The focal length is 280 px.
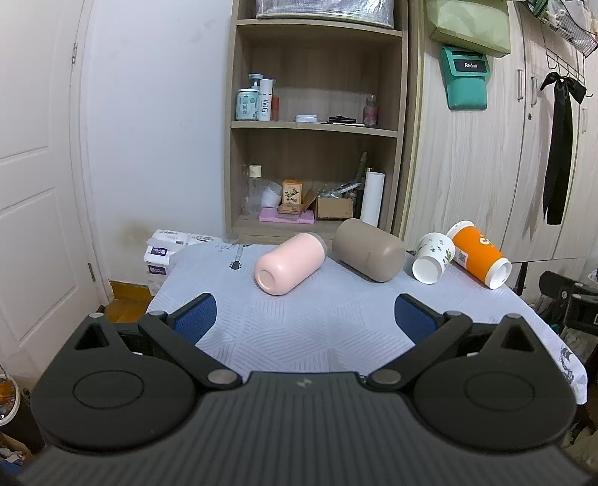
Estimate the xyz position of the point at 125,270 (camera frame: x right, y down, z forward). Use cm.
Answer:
(-94.8, 21.5, 126.7)

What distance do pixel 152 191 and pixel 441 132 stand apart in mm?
1150

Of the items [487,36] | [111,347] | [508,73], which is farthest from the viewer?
[508,73]

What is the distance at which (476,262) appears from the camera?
0.428 m

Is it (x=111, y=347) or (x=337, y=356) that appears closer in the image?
(x=111, y=347)

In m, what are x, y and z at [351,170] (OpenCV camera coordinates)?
(0.184, -0.221, 1.016)

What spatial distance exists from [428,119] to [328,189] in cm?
48.4

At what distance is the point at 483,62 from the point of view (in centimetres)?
51.9

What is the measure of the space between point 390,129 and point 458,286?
534 millimetres

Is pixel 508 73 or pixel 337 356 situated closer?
pixel 337 356

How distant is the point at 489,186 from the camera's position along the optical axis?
68.9 cm

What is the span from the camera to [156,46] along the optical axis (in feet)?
2.897

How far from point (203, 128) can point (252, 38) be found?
0.430 meters

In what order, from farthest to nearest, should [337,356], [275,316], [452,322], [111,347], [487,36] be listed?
1. [487,36]
2. [275,316]
3. [337,356]
4. [452,322]
5. [111,347]

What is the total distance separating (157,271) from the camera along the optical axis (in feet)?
2.966

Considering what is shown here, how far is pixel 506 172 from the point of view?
67.0 cm

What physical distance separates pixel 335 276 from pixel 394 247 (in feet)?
0.342

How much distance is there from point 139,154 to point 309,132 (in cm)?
75.3

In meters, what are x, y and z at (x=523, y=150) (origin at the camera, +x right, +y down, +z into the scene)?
(0.687, -0.249, 0.640)

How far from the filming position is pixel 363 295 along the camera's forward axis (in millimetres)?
389

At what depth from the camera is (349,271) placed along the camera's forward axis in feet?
1.486

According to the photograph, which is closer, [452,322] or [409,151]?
[452,322]

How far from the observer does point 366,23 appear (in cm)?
58.7
